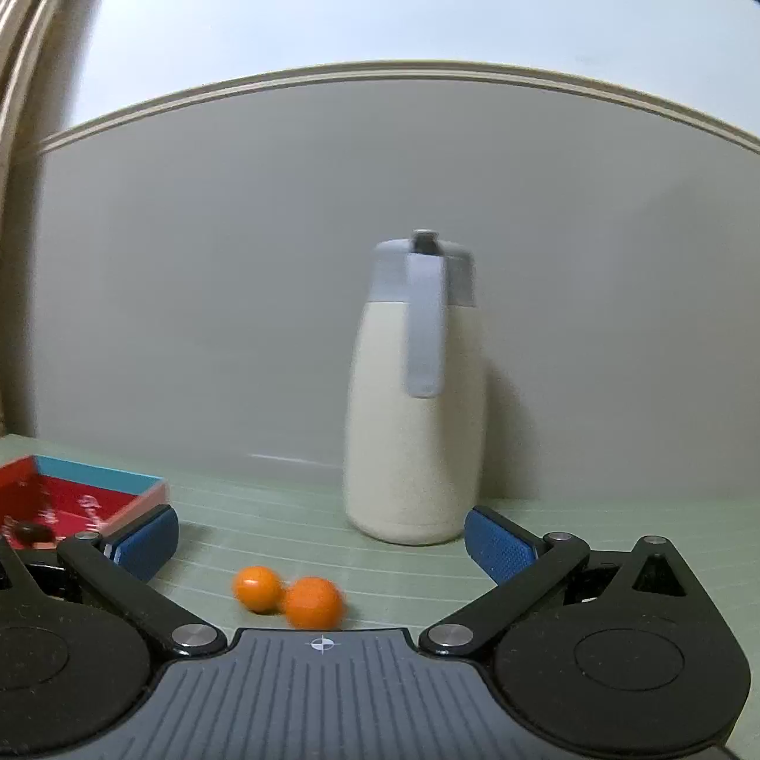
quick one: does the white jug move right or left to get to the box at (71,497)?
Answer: Left.
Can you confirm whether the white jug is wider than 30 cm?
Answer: No.
